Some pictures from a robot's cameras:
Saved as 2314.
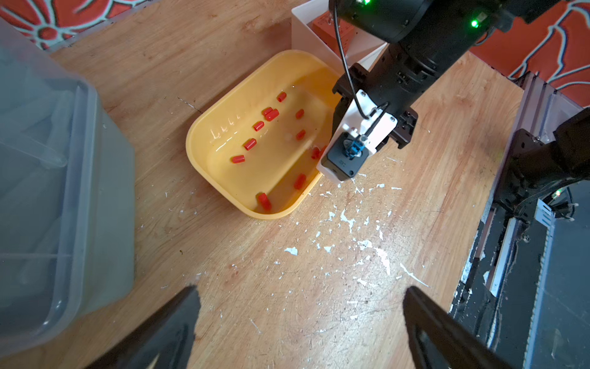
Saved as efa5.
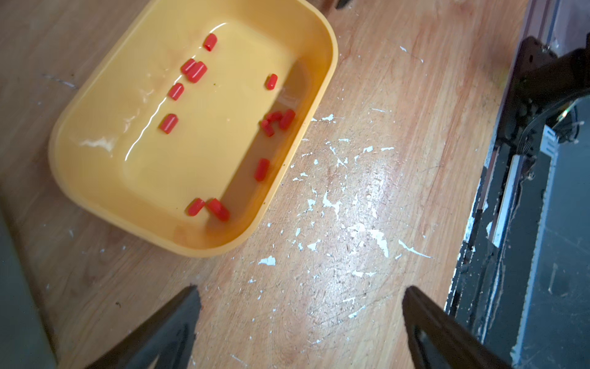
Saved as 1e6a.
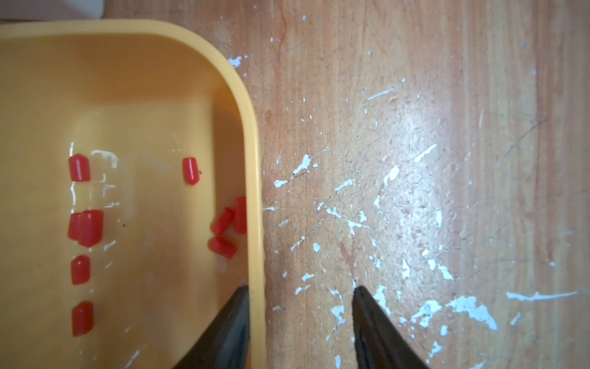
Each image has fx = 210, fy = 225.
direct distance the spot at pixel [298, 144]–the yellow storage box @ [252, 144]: 0.07 m.
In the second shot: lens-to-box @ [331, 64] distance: 0.21 m.
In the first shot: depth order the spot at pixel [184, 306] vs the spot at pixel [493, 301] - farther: The spot at pixel [493, 301].
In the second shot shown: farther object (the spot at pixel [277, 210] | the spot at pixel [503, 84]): The spot at pixel [503, 84].
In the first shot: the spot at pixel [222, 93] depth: 0.36 m.
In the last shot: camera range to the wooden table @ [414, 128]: 0.15 m.
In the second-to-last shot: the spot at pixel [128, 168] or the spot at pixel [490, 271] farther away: The spot at pixel [490, 271].
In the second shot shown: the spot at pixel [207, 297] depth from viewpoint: 0.21 m.
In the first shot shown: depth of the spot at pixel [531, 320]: 0.31 m.
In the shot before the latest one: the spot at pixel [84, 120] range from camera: 0.17 m.
